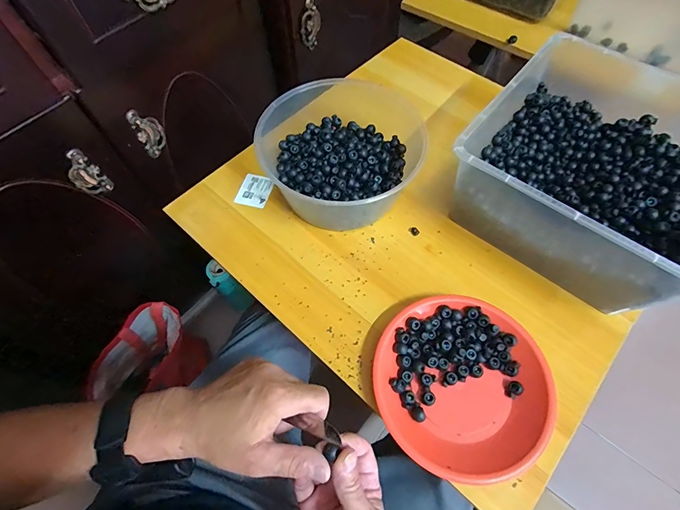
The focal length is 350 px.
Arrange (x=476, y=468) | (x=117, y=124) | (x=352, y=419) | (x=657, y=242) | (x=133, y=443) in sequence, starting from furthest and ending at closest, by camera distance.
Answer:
(x=352, y=419) > (x=117, y=124) > (x=657, y=242) > (x=476, y=468) > (x=133, y=443)

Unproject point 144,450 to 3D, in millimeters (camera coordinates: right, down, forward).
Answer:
(-160, 160, 290)

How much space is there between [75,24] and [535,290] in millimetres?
662

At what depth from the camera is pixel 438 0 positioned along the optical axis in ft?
2.475

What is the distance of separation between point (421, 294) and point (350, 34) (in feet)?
1.922

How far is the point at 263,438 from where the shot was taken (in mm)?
292

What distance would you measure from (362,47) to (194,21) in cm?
39.2

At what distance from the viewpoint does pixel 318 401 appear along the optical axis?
1.043ft

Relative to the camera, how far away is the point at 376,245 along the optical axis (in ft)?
1.663

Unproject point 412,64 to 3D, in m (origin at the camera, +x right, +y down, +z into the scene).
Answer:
(0.136, -0.358, 0.665)

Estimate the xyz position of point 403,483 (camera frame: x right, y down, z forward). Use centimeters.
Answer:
(8.4, 30.1, 46.5)

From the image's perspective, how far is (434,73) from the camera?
0.659m

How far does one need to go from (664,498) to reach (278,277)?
3.126ft

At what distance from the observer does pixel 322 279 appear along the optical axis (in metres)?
0.485

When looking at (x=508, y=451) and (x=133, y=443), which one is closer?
(x=133, y=443)

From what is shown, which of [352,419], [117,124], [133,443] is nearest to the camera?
[133,443]

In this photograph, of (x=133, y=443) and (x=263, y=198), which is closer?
(x=133, y=443)

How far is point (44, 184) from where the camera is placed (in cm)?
49.7

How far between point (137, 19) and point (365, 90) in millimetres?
328

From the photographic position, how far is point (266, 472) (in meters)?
0.285

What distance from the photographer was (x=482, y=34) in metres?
0.719

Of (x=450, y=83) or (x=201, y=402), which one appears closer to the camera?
(x=201, y=402)

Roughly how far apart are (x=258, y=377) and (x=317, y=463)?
86 mm
